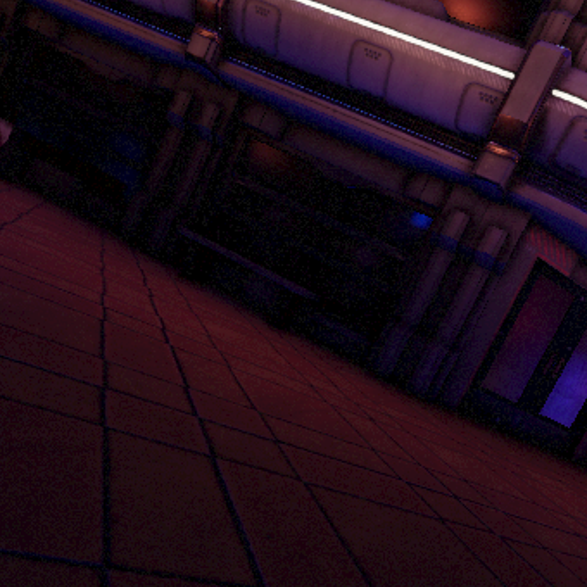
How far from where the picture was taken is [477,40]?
7494 mm

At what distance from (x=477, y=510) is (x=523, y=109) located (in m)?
5.40

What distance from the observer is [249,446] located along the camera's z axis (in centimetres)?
263

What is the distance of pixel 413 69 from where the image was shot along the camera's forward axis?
7.70 metres

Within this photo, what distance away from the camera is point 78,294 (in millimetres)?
4276

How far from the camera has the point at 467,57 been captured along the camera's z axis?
747cm

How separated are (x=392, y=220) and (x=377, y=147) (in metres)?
1.07

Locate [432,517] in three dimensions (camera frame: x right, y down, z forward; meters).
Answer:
(0.75, 1.20, 2.74)

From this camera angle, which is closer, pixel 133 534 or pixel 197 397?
pixel 133 534

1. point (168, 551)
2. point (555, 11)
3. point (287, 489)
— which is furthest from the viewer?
point (555, 11)

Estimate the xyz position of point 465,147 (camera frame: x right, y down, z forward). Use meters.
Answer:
(2.37, -1.92, 7.69)

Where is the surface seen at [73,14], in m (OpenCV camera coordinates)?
(-3.54, -4.48, 10.81)

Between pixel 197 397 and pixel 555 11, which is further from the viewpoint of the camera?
pixel 555 11

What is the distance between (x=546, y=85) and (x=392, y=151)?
2.19 meters

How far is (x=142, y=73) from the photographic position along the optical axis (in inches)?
431

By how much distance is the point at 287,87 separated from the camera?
8.80 m

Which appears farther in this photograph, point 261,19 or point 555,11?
point 261,19

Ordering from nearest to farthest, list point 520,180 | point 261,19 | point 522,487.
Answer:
point 522,487 < point 520,180 < point 261,19

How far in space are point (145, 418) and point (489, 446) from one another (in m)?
4.93

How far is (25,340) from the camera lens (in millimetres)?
2771

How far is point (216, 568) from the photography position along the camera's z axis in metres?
1.51

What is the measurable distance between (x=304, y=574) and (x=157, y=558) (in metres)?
0.49

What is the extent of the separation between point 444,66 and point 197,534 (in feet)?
23.7
